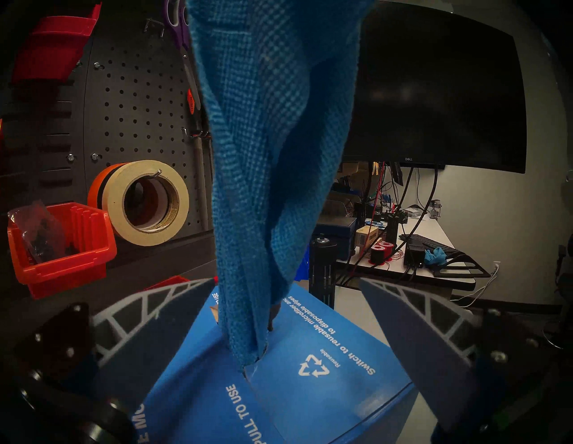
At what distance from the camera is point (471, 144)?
0.400 m

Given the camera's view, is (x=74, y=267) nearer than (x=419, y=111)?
Yes

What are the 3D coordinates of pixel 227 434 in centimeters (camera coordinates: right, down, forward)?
(-2.6, 9.4, 8.0)

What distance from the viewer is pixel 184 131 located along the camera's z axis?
1.421 feet

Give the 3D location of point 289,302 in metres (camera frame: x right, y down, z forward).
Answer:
(0.003, 0.071, 0.193)

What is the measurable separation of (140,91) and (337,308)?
661 mm

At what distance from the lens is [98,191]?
10.07 inches

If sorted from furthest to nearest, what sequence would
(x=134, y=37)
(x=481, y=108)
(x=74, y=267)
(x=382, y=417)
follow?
(x=481, y=108), (x=134, y=37), (x=74, y=267), (x=382, y=417)

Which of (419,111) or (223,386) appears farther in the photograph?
(419,111)

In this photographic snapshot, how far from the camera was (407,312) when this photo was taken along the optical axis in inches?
2.82

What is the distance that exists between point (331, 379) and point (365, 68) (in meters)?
0.507

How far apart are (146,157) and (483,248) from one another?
100.80 inches

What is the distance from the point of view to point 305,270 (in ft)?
1.833

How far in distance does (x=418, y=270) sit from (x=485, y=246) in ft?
5.549

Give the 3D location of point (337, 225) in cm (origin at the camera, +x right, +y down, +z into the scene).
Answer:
(20.7, 1.1, 86.7)

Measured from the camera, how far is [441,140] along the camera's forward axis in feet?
1.342

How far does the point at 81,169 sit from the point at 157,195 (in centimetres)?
12.6

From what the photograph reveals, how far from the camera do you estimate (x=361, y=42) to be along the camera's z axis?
1.259 feet

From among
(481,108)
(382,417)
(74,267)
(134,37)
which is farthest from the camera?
(481,108)

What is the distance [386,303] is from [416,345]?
2.1 cm

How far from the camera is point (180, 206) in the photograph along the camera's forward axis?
31.5 cm

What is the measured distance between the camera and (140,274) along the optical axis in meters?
0.381
